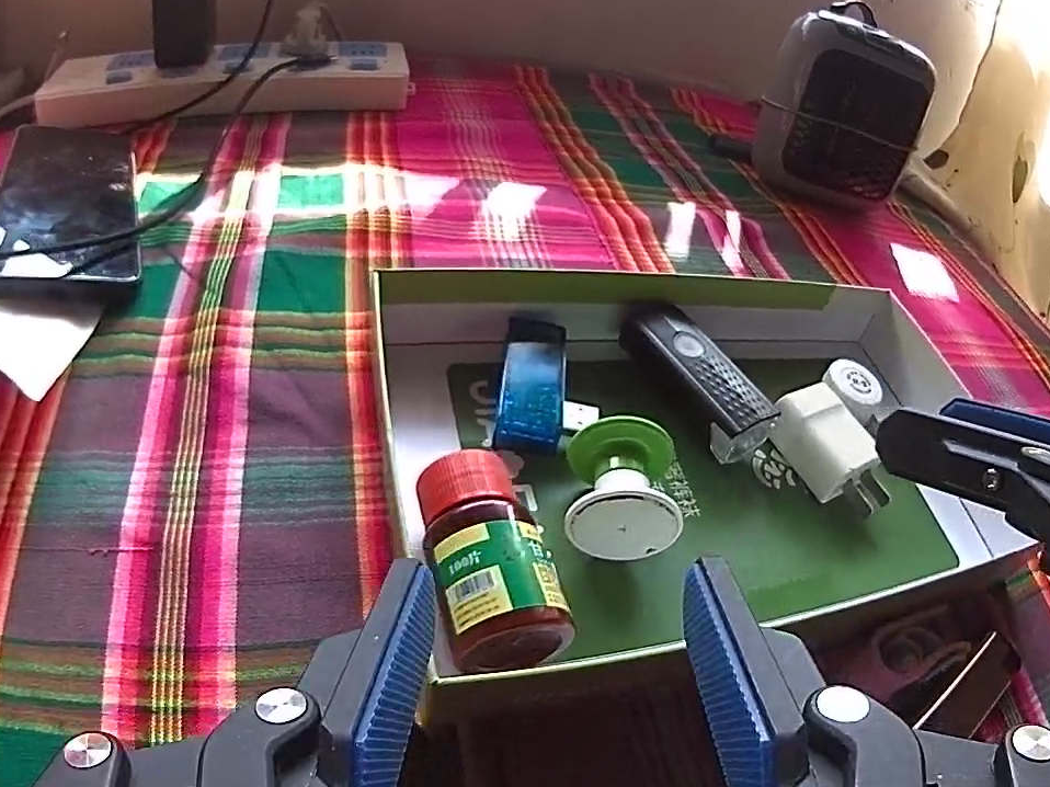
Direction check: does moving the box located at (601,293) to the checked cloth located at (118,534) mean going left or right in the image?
left
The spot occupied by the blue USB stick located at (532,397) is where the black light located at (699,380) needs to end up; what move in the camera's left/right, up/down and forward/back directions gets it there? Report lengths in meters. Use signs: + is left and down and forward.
[0.060, 0.006, -0.014]
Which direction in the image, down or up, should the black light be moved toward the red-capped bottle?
down
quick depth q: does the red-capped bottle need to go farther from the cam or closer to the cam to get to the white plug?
farther
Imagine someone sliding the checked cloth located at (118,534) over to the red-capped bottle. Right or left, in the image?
right
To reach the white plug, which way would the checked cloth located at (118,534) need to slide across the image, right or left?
right
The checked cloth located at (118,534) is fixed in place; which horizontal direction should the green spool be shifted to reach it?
left
